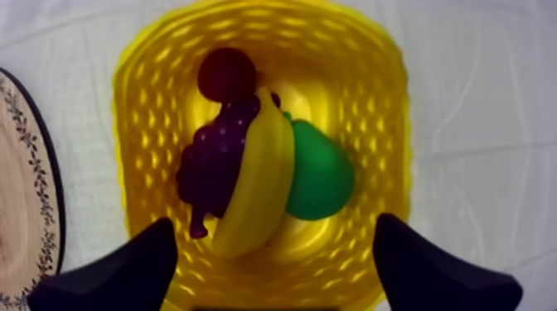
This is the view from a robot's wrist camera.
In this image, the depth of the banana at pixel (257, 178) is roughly 21.0 centimeters.
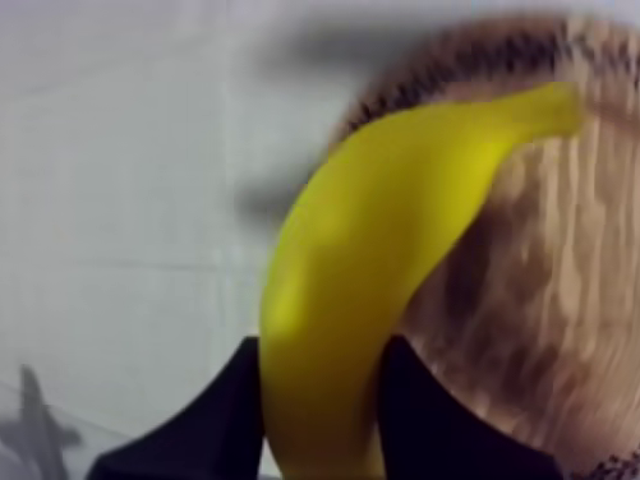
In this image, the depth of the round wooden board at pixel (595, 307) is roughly 26.3 centimeters.
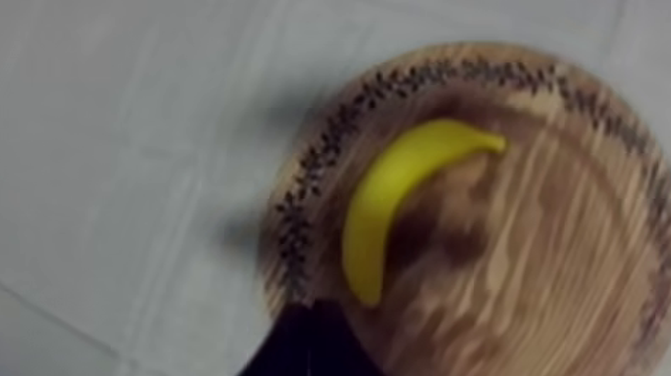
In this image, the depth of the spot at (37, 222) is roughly 44.7 centimeters.
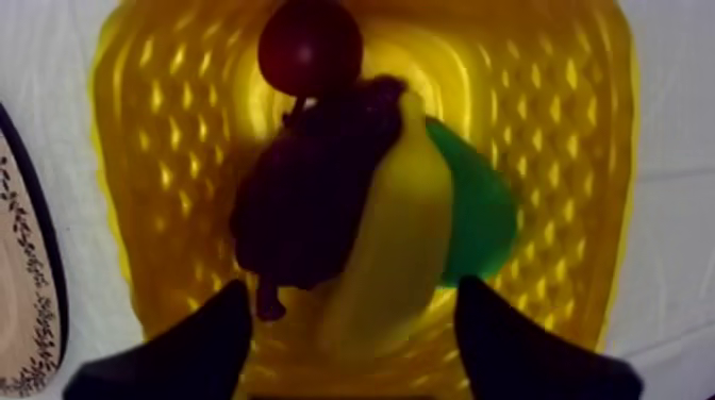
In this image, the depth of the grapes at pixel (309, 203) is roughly 17.1 centimeters.
